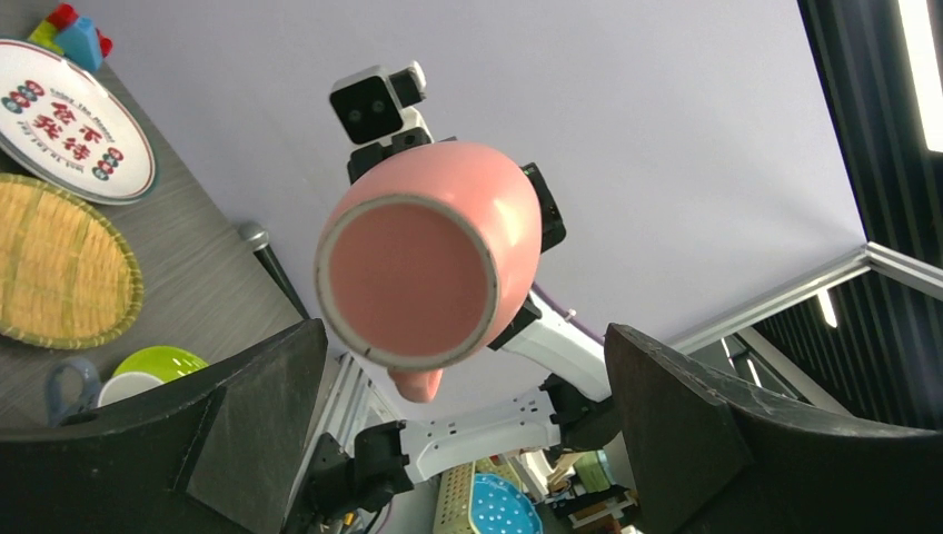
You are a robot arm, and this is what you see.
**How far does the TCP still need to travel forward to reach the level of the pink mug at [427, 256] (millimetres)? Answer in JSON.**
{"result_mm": 9}

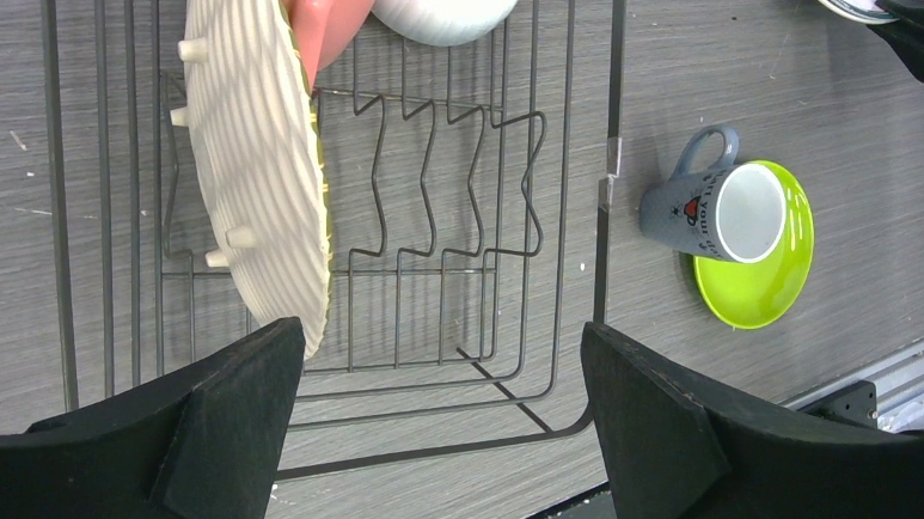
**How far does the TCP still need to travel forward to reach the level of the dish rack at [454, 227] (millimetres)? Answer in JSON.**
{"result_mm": 175}

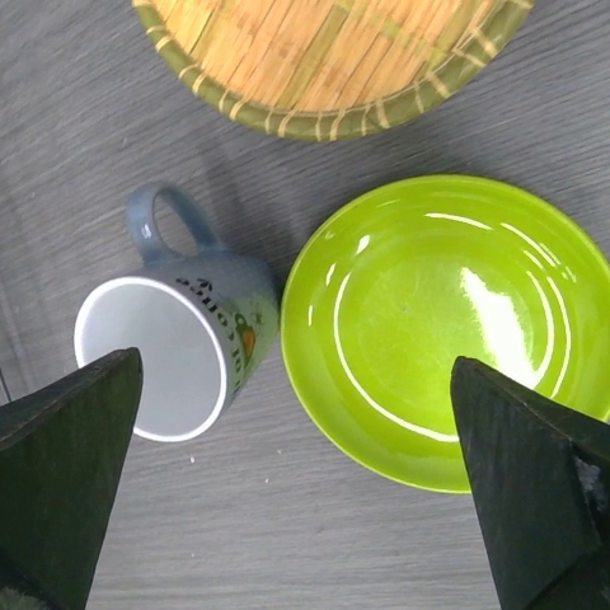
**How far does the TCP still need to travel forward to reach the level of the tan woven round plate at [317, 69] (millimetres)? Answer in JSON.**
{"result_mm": 138}

